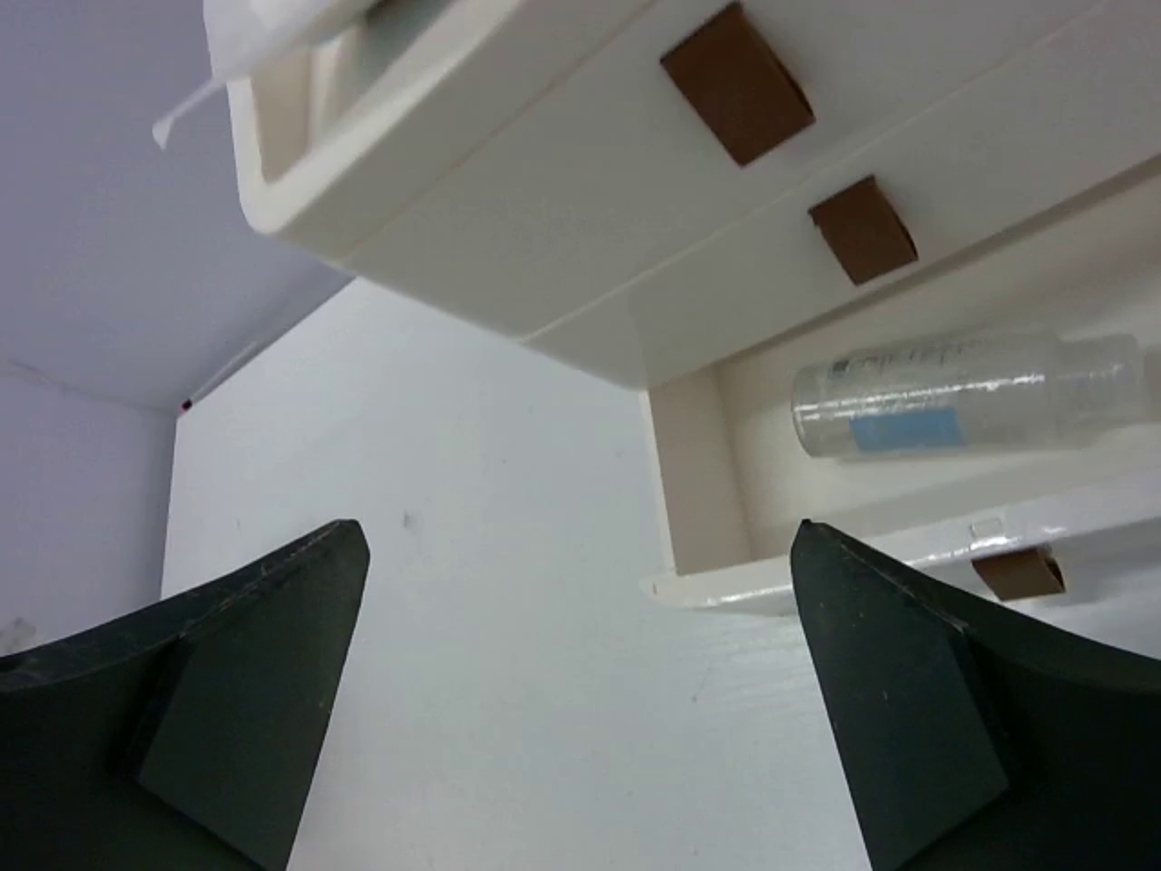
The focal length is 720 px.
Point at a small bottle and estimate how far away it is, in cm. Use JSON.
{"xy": [1018, 389], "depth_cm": 24.9}
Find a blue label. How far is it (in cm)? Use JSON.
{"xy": [933, 427], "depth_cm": 26.8}
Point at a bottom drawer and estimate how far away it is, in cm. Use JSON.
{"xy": [1074, 273], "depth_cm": 27.9}
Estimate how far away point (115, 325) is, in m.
0.758
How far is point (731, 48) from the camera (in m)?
0.151
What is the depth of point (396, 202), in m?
0.189
